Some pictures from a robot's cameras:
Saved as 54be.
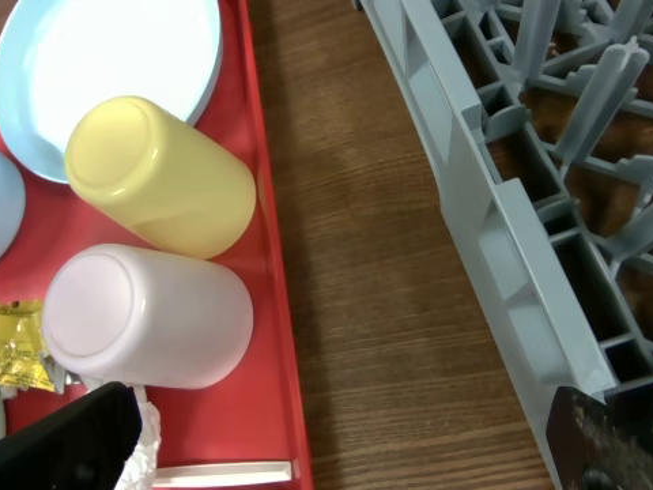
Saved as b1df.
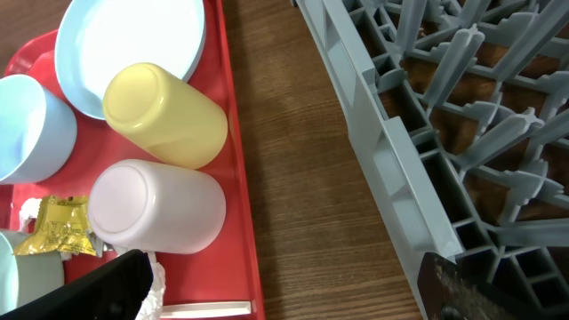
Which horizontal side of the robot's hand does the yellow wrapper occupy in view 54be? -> left
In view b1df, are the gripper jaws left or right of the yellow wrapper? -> right
